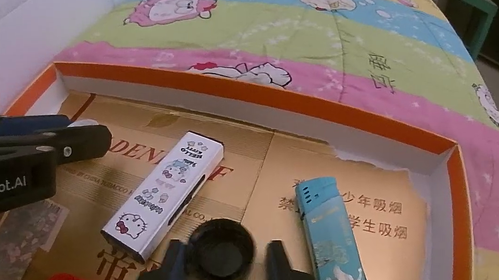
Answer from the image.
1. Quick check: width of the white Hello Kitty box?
~2.6cm.
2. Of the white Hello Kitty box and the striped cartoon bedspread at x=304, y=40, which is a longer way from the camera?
The striped cartoon bedspread.
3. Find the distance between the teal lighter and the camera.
~12.2cm.
